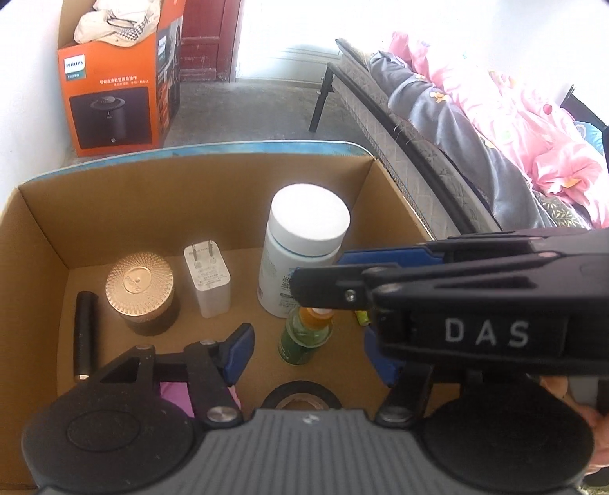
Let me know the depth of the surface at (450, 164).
54.6 cm

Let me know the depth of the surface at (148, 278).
19.8 cm

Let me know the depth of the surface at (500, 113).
58.5 cm

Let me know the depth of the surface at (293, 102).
157.4 cm

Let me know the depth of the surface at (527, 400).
5.2 cm

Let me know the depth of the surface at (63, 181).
16.0 cm

